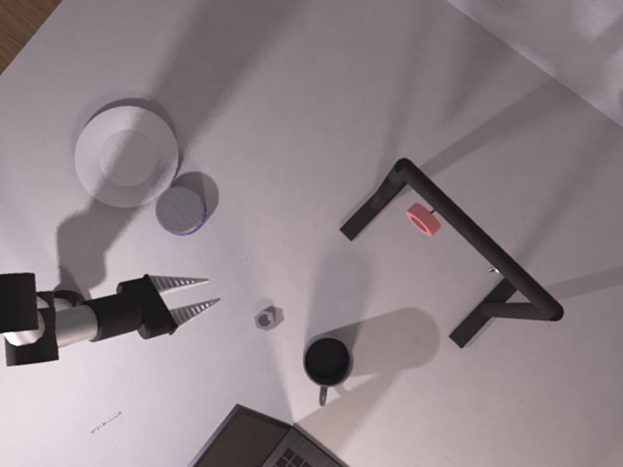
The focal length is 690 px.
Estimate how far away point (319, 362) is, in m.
1.195
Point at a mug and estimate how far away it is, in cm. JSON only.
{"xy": [327, 362], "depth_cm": 119.5}
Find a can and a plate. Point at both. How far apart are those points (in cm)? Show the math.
Can: pixel (181, 210), depth ≈ 118.7 cm
Plate: pixel (126, 156), depth ≈ 122.7 cm
Offset in the image plane ≈ 14.3 cm
Depth offset = 122.7 - 118.7 = 4.0 cm
Straight-line distance = √(offset in the image plane² + depth offset²) = √(14.3² + 4.0²) = 14.8 cm
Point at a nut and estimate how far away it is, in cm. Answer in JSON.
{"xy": [259, 324], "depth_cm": 118.7}
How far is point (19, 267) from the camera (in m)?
1.208
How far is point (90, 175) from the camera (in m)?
1.215
